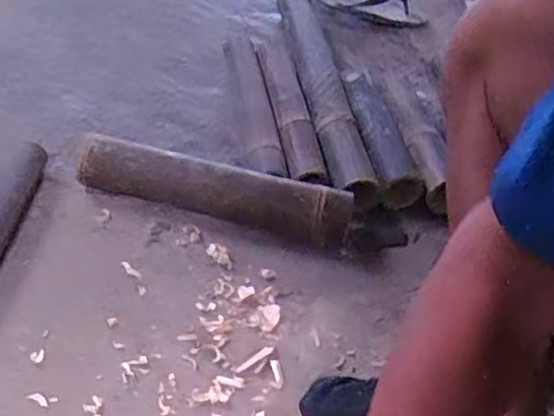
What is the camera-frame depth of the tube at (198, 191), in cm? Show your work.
Edges: (81, 151), (349, 224)
True size across the line of sight ≈ 38.6 cm
Size in the image = √((349 − 81)² + (224 − 151)²) = 278 px
Focal length ≈ 640 px
Depth = focal length × true size ÷ size in the image = 640 × 38.6 ÷ 278 = 88.9 cm
